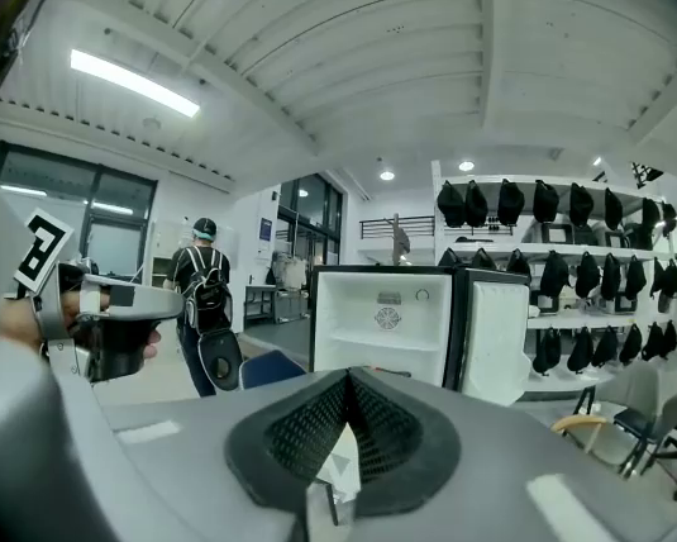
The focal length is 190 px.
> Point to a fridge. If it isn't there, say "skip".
(384, 326)
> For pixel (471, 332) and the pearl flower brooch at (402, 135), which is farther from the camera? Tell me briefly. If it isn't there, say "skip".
skip
